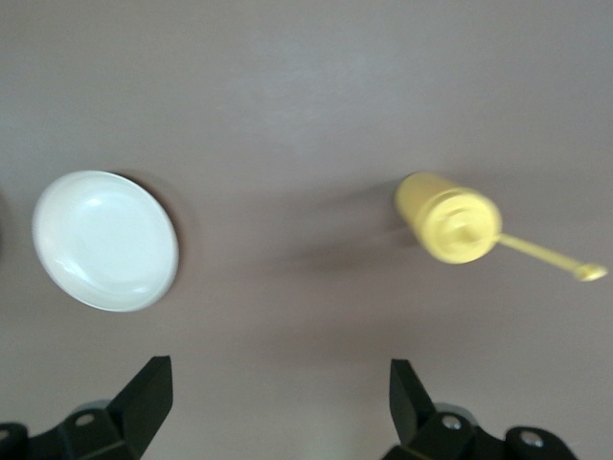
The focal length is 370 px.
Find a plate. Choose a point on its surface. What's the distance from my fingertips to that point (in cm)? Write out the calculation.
Where the fingertips would meet: pixel (284, 366), depth ≈ 16.4 cm
Plate: pixel (105, 239), depth ≈ 52.0 cm
Forward = object depth - fingertip depth = 52.0 - 16.4 = 35.6 cm
Right of the fingertips ≈ -27.6 cm
Down from the fingertips ≈ -4.9 cm
Distance = sqrt(forward^2 + right^2 + down^2) = sqrt(35.6^2 + (-27.6)^2 + (-4.9)^2) = 45.3 cm
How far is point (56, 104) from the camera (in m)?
0.480
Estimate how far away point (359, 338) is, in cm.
53.3
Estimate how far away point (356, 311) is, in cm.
52.2
